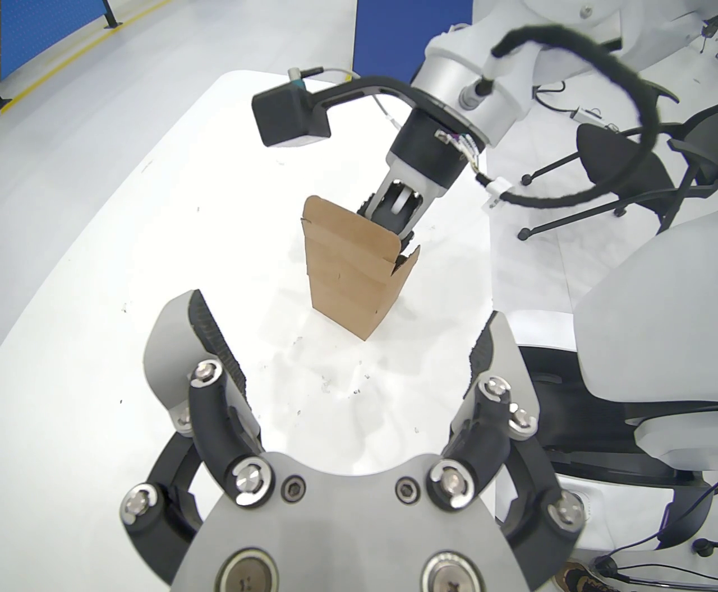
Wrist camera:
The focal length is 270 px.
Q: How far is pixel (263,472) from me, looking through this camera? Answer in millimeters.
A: 58 mm
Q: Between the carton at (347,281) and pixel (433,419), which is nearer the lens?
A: the carton at (347,281)
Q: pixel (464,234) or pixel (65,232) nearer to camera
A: pixel (464,234)
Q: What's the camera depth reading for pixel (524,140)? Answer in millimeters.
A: 1716 mm
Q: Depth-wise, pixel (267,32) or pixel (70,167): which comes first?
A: pixel (70,167)
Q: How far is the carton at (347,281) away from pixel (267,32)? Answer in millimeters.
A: 3233 mm
